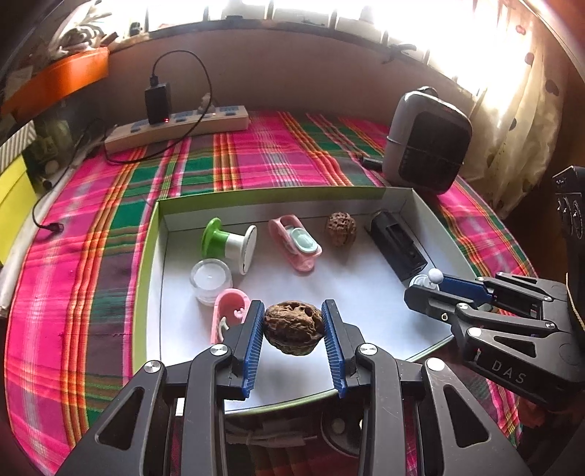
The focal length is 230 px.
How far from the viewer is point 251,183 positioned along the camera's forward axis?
0.228 meters

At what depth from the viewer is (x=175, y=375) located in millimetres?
66

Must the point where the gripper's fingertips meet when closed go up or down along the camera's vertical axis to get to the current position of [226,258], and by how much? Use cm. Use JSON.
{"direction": "up", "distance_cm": 2.8}

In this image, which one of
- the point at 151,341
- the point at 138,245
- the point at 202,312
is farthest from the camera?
the point at 138,245

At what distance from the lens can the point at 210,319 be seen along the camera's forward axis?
0.133m

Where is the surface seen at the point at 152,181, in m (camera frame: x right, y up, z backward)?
(-0.164, 0.079, -0.219)

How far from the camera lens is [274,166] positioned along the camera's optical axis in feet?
0.846

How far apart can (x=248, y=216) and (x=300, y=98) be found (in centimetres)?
40.7

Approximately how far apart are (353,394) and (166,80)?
1.849 feet

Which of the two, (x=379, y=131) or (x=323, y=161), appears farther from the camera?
(x=379, y=131)

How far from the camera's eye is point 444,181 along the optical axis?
0.248 metres

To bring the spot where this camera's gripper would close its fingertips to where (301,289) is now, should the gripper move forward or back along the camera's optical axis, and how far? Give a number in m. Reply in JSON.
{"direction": "forward", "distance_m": 0.027}

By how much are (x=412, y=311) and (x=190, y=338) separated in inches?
6.38

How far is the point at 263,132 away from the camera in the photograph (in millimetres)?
331

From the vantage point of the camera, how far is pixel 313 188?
18.0cm

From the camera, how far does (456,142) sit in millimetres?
207

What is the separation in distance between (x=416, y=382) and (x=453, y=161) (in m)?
0.285

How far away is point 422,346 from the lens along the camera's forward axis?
0.448 feet

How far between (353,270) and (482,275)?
17.6 cm

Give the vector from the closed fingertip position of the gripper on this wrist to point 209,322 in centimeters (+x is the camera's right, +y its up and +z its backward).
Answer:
(-5.2, -1.2, -0.1)

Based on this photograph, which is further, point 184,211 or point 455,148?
point 455,148

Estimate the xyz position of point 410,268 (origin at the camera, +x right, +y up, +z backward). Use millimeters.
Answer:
(94, -16, -162)

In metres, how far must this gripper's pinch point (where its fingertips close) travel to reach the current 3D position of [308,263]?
0.048

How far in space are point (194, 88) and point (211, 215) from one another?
39.5 centimetres

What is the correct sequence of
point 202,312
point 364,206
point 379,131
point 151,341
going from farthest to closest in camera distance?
point 379,131
point 364,206
point 202,312
point 151,341

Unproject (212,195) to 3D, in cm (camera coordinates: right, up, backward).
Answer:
(-6.0, 4.0, -16.0)

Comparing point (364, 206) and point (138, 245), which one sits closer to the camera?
point (138, 245)
